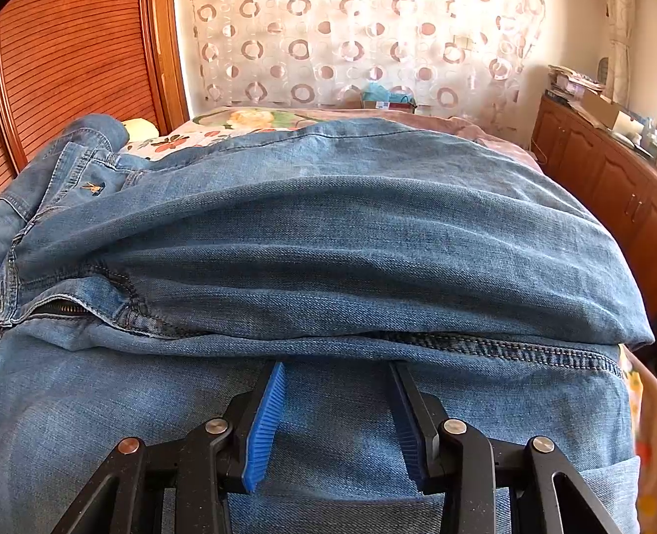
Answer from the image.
How much extra distance from the camera does the spot at 458,198 have compared with the spot at 444,260?
20 millimeters.
How far does the spot at 572,456 lie from the point of view of this shot?
77 millimeters.
Work out how far the spot at 100,361 is from the camera's viewpoint.
122 millimeters.
Can you tell how far the spot at 354,401 is from the camera?
107 millimeters.
Distance of the spot at 145,214 from camera < 280 millimeters? (yes/no)
Yes.
